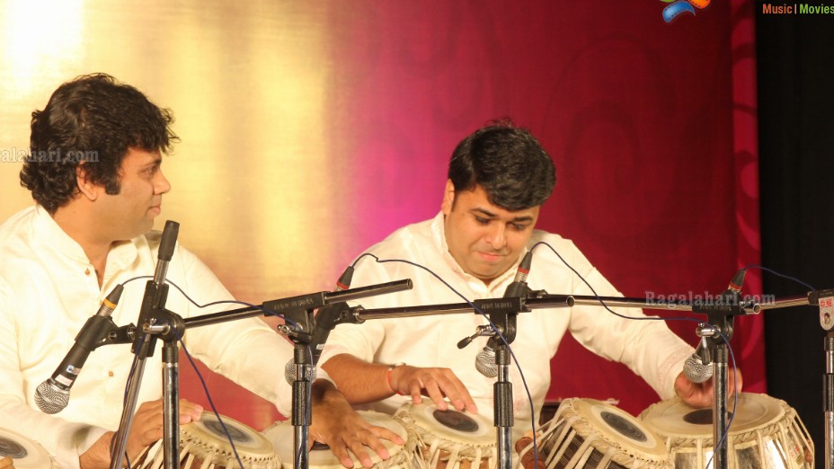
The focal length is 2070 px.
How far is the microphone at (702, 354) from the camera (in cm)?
577.3
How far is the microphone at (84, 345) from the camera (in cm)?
469.1
